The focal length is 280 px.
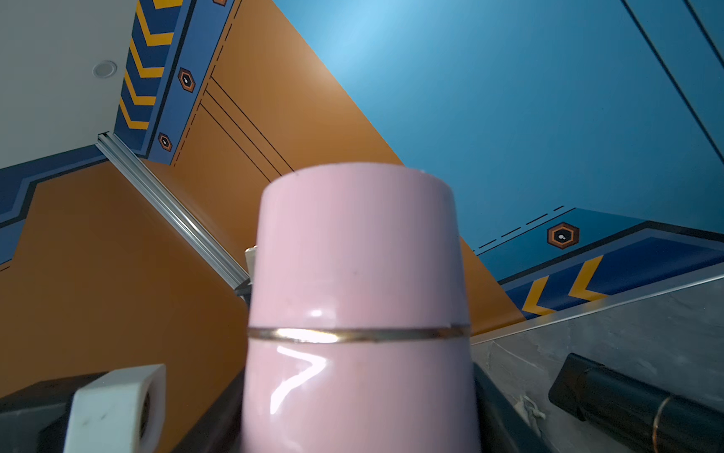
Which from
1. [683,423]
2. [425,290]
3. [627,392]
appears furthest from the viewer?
[627,392]

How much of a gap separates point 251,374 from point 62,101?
2.979 ft

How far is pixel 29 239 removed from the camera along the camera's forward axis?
61.1 cm

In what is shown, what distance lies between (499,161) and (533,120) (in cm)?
6.8

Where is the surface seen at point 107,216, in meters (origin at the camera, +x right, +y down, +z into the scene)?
(-0.657, -0.025, 0.722)

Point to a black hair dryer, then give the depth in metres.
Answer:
(656, 418), 0.266 metres

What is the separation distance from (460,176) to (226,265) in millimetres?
693

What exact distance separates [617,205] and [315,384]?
524 mm

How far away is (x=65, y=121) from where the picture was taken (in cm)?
66.9

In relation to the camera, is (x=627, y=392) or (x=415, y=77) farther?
(x=415, y=77)

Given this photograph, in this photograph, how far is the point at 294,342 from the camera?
0.206 ft

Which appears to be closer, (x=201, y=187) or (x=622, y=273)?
(x=622, y=273)

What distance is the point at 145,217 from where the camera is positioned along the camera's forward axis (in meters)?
0.776

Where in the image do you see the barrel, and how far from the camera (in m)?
(360, 277), 0.062 m

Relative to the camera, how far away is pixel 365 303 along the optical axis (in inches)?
2.42

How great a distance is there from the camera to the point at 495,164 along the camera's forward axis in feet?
1.468

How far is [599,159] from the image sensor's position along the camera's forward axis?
39.5 cm

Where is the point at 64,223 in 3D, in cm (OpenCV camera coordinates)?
(-70.3, -0.8, 66.1)

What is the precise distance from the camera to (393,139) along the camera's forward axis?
49.0 centimetres
